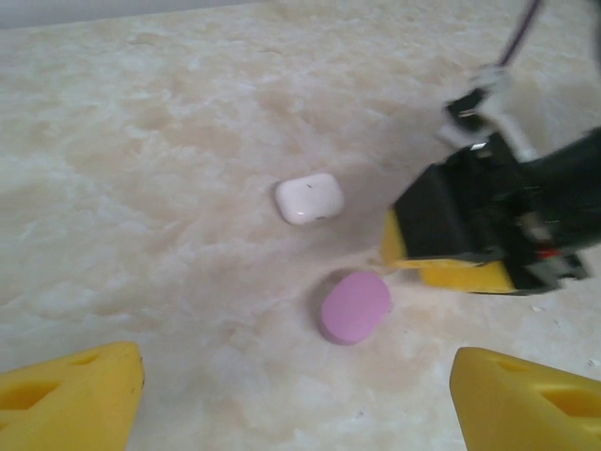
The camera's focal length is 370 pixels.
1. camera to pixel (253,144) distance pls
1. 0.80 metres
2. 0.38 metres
2
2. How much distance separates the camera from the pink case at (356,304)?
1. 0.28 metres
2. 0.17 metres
1
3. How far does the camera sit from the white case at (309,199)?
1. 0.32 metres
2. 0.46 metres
1
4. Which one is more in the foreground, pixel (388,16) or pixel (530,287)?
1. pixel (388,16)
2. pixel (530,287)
2
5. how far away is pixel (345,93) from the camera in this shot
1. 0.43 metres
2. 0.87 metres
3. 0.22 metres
1
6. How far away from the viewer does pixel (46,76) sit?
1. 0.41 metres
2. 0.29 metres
1
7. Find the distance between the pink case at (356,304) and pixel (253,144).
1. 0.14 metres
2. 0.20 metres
2
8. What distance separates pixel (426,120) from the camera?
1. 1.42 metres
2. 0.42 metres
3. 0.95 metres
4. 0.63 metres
2
